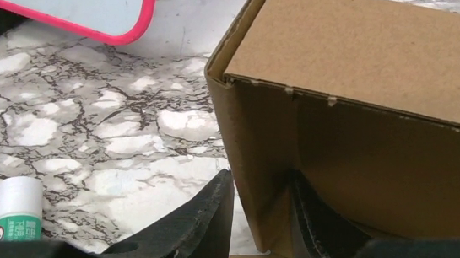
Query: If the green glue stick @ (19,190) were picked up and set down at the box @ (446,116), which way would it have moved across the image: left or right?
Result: right
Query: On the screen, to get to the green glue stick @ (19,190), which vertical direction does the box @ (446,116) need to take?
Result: down
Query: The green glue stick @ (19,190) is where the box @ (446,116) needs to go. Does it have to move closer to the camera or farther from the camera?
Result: farther
